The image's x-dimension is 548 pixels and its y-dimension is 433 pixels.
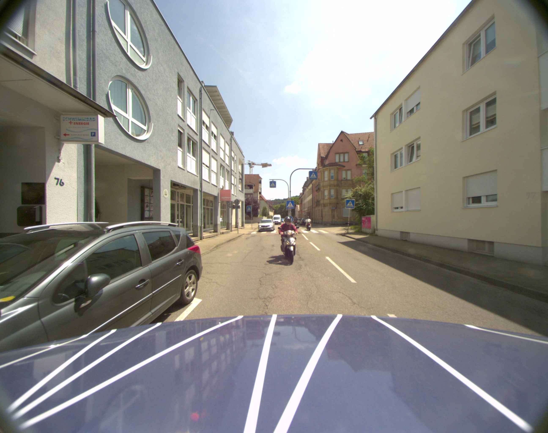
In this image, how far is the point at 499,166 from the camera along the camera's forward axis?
6.61 metres

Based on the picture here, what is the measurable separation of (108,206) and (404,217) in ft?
52.2

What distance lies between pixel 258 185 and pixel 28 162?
188 feet

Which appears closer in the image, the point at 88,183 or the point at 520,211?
the point at 88,183

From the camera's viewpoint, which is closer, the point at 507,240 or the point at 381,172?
the point at 507,240

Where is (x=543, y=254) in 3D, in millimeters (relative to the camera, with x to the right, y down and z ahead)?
(7772, 1031, 5573)

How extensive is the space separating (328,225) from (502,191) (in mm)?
28350

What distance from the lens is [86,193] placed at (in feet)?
17.3

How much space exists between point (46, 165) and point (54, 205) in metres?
0.91

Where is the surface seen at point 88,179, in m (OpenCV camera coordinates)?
(-5.16, -1.08, 5.31)

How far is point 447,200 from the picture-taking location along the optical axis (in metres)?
8.72

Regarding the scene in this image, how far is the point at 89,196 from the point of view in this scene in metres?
5.38

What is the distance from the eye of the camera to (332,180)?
3515 cm

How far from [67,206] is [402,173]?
15.2 meters

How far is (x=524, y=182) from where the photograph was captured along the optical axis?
5.93 meters

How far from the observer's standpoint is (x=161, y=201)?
8.77 m

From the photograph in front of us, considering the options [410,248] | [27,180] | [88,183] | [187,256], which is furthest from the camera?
[410,248]

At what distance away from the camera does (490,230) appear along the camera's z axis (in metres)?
6.91

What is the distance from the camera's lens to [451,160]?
8.48m

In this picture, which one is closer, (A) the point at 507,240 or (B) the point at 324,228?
(A) the point at 507,240

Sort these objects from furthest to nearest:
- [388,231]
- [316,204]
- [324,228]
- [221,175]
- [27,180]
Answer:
[316,204] > [324,228] > [221,175] > [388,231] > [27,180]

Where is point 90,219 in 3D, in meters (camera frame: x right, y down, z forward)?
(-5.26, 0.02, 5.48)

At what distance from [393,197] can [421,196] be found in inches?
113
